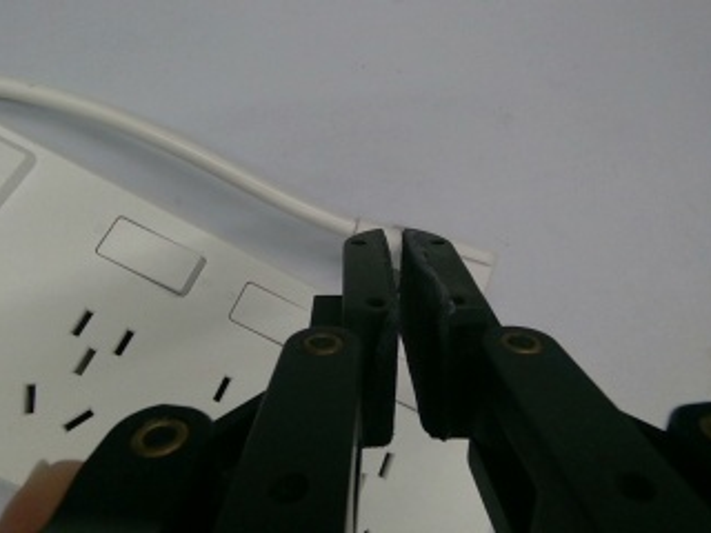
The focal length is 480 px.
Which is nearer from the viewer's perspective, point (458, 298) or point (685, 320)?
point (458, 298)

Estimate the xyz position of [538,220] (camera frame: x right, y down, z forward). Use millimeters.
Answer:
(87, -22, 228)

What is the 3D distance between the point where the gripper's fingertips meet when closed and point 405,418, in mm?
64

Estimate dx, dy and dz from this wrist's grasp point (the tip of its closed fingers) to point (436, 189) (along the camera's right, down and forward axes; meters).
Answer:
(0.025, -0.041, 0.103)

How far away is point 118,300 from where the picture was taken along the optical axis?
5.58 inches

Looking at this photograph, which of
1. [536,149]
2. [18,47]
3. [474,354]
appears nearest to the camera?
[474,354]

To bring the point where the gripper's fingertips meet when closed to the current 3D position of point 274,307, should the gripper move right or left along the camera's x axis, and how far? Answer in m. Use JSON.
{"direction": "left", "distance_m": 0.037}

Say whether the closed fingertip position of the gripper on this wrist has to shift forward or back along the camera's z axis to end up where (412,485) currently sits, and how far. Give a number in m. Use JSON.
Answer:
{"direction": "forward", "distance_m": 0.041}

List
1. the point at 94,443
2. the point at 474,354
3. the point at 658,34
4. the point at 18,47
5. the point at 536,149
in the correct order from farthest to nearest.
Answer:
the point at 658,34, the point at 536,149, the point at 18,47, the point at 94,443, the point at 474,354

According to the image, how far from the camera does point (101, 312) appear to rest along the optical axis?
0.140 metres

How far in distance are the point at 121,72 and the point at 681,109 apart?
30.4 centimetres

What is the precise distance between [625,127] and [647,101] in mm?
31

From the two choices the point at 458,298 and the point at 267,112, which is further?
the point at 267,112

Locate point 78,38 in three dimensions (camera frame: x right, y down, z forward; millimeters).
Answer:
(-105, -87, 182)

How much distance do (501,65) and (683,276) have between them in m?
0.145

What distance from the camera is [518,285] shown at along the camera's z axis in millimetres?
215

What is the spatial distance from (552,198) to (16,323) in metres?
0.221

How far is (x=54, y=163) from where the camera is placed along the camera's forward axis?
146mm

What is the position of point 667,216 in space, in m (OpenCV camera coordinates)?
(0.168, -0.027, 0.257)

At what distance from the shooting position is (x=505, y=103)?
0.242 metres

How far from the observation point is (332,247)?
193mm

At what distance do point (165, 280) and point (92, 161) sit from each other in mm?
62

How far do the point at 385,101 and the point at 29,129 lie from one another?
0.462 feet

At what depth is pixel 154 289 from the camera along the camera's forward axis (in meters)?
0.145

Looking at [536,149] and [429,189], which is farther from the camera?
[536,149]

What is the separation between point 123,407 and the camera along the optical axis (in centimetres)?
13.5

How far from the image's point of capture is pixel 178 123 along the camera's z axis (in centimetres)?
18.6
